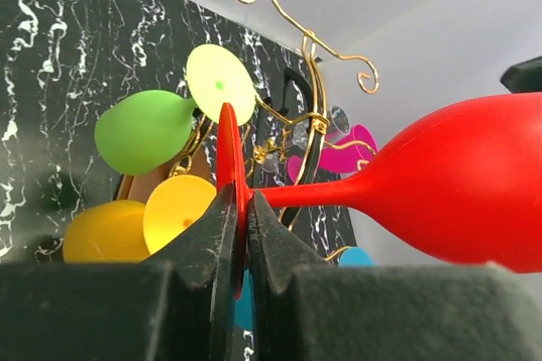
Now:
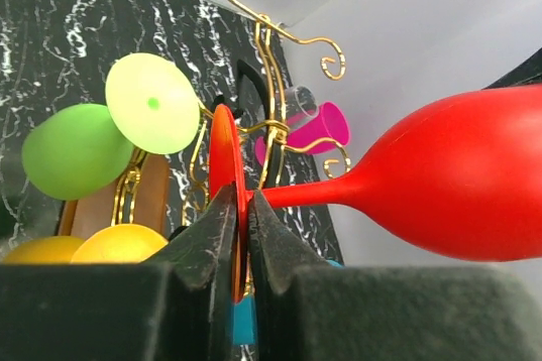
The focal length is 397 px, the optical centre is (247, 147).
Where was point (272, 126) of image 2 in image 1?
[314, 118]
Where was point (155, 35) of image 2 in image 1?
hidden
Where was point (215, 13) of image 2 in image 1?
[258, 42]
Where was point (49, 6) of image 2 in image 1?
[120, 21]
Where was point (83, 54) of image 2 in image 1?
[143, 64]
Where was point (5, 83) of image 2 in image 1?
[79, 80]
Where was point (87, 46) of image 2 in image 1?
[147, 58]
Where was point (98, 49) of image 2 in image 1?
[156, 61]
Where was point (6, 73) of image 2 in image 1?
[81, 72]
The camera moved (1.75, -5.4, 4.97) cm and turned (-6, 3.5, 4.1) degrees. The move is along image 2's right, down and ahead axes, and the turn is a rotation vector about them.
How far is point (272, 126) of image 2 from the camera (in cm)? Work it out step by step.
In image 1: (314, 118)
Lens distortion: small
Corrected for the turn = (314, 118) rotated by (6, -3.5, -4.1) degrees = (286, 72)
Shift in y = 72 - 126 = -54 px
Pixels from centre = 72 - 147 = -75 px
Depth = (focal length × move down - pixels from centre × move ahead) / shift = (397 × (-5.4) - (-75) × 4.97) / (-54) = (-2143.8 - (-372.75)) / (-54) = -1771.05 / (-54) = 32.8 cm
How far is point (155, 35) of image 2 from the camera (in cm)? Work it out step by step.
In image 1: hidden, so can't triangulate
Estimated depth ≈ 68.8 cm
